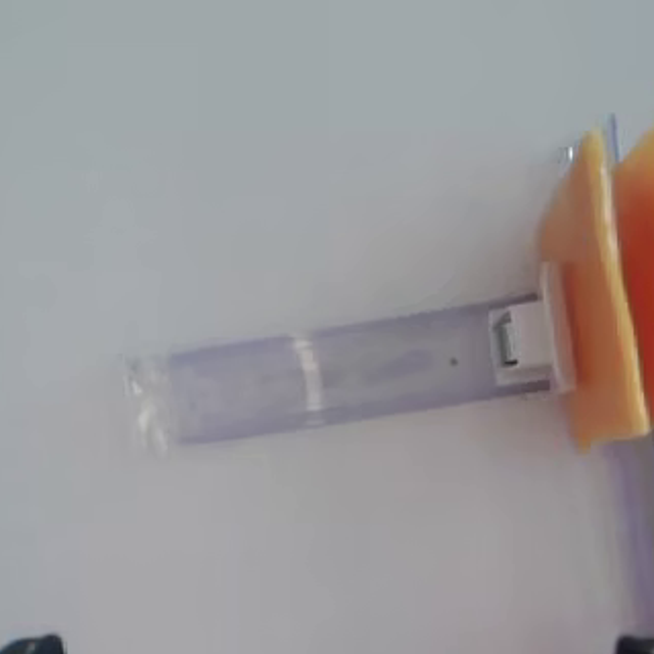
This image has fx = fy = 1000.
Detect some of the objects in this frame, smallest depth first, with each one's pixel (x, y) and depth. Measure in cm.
1. orange foam block: [577, 234], 29.1 cm
2. clear plastic tube: [450, 356], 36.3 cm

